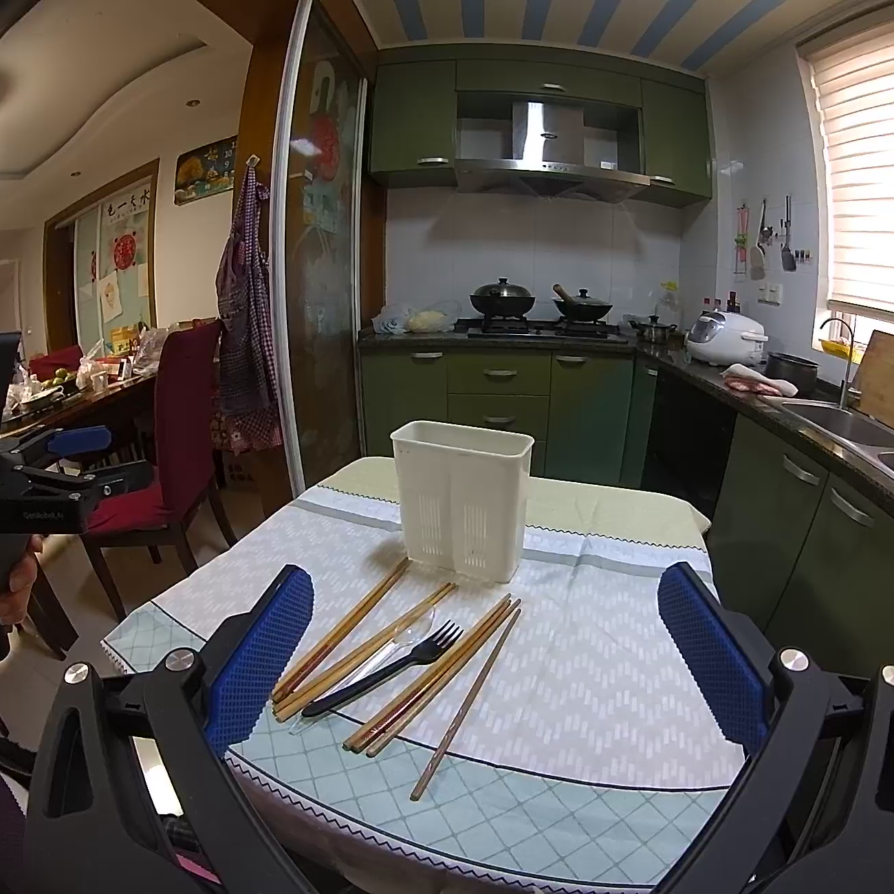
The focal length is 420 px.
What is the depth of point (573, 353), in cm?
187.2
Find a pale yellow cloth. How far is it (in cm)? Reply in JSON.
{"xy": [641, 516], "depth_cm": 59.7}
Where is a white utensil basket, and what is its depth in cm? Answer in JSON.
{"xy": [462, 476], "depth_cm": 42.3}
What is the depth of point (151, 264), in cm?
214.8
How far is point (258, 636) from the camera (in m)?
0.08
